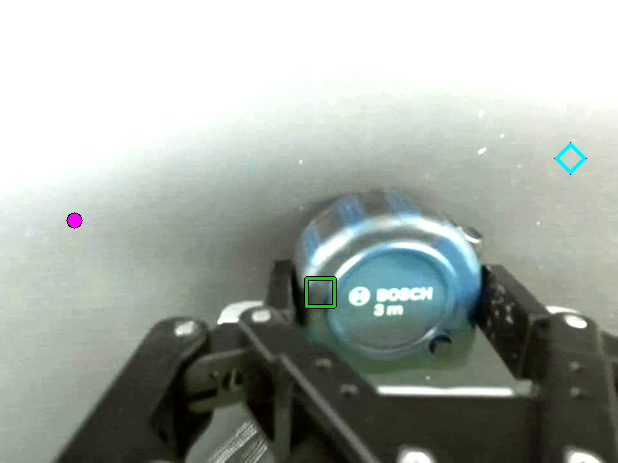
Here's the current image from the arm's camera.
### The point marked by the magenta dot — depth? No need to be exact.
About 17 cm.

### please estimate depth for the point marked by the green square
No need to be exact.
About 15 cm.

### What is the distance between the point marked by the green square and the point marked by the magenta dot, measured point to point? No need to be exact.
About 9 cm.

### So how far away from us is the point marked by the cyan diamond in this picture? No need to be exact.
About 18 cm.

